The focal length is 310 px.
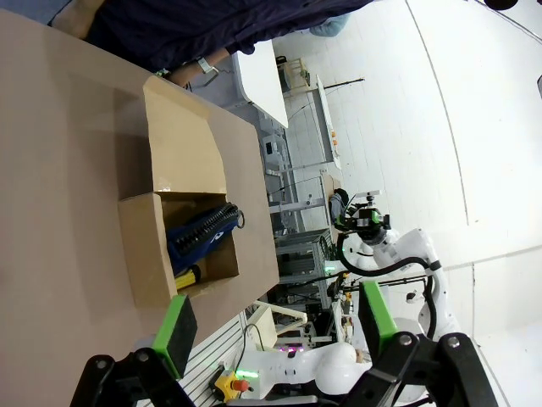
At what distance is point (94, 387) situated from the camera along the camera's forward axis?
7.9 cm

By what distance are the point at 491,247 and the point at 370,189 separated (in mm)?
1918

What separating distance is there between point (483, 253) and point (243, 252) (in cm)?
391.3

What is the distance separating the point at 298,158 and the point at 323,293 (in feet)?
7.22

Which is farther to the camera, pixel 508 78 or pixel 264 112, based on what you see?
pixel 508 78

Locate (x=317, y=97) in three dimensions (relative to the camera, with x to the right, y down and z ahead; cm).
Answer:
(54.6, -132.8, 353.0)

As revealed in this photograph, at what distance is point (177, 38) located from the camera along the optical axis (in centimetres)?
57.3

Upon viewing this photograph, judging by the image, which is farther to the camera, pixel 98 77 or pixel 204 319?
pixel 204 319

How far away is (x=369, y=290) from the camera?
0.464 feet

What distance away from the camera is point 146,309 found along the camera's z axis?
488mm

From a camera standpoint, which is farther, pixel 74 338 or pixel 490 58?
pixel 490 58

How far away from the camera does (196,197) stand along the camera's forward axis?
66.1 cm

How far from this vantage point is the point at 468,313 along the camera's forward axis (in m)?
3.43

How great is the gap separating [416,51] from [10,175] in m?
4.72

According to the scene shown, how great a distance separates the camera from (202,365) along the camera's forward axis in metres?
0.80

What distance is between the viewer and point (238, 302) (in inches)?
31.83

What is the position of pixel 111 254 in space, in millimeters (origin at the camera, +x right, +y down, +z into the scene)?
(-256, 75, 438)

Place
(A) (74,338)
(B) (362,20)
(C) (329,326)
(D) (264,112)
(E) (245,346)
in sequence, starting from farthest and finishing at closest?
(B) (362,20), (C) (329,326), (D) (264,112), (E) (245,346), (A) (74,338)

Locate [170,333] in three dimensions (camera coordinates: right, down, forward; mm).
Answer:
(-42, 52, 114)

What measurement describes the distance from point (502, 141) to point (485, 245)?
1452 mm

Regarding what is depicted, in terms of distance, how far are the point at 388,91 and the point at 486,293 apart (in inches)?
123.01

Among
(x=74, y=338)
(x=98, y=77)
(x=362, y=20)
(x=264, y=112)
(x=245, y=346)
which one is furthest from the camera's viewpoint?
(x=362, y=20)

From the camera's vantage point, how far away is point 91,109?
16.76 inches
